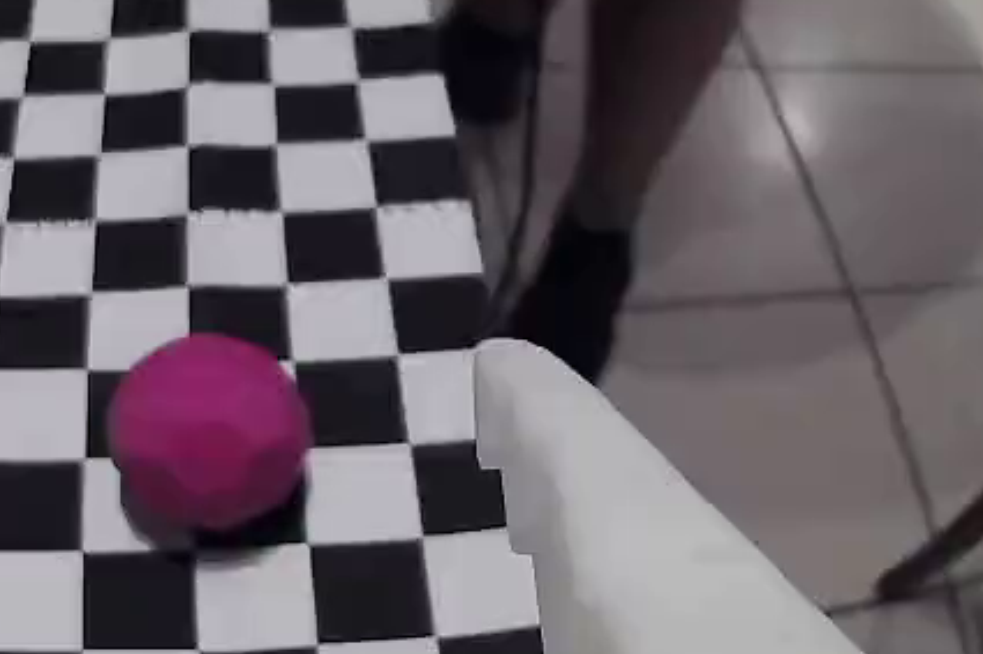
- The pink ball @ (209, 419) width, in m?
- about 0.032 meters
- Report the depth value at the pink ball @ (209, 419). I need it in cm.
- about 19.5 centimeters
